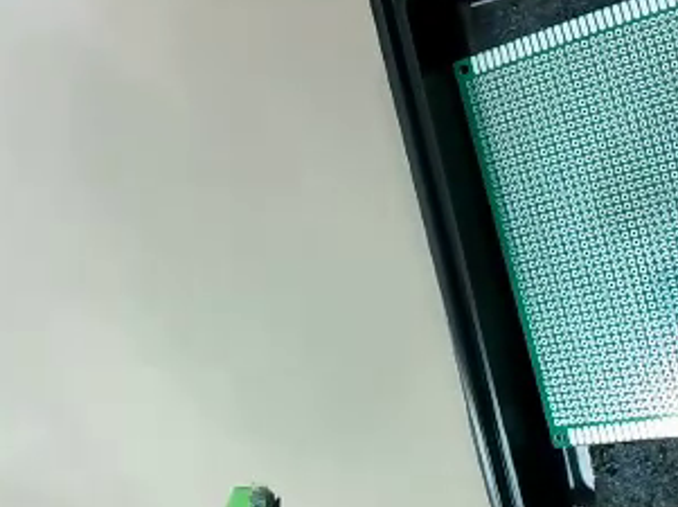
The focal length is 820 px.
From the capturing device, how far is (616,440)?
22.0cm

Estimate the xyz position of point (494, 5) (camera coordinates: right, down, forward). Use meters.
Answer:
(0.042, -0.071, 0.220)

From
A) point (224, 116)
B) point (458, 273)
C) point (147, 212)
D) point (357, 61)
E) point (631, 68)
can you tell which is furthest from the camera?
point (147, 212)

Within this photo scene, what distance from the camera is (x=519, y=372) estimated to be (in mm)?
229

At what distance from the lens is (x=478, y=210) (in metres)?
0.228

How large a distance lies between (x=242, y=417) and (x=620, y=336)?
0.559ft

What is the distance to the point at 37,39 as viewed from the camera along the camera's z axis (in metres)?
0.376

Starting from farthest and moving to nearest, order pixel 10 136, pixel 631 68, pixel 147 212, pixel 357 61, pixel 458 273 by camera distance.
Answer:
1. pixel 10 136
2. pixel 147 212
3. pixel 357 61
4. pixel 458 273
5. pixel 631 68

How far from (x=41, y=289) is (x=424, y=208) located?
0.258 metres

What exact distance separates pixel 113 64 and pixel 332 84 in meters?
0.122

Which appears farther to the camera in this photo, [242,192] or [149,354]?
[149,354]

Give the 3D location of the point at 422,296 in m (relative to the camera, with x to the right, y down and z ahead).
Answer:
(0.027, 0.014, 0.267)

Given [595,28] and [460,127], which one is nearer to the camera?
[595,28]

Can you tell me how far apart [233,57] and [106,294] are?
0.134 metres

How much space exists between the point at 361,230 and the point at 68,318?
0.190 m

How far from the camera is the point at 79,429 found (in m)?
0.407

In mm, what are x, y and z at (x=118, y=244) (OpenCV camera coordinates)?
(-100, -4, 358)

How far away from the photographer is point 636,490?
0.218m

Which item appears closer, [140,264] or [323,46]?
[323,46]

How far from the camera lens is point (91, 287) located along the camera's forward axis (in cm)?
37.7

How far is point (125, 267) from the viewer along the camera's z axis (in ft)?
1.175

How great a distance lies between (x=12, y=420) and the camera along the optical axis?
45.3 cm

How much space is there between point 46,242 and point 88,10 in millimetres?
118
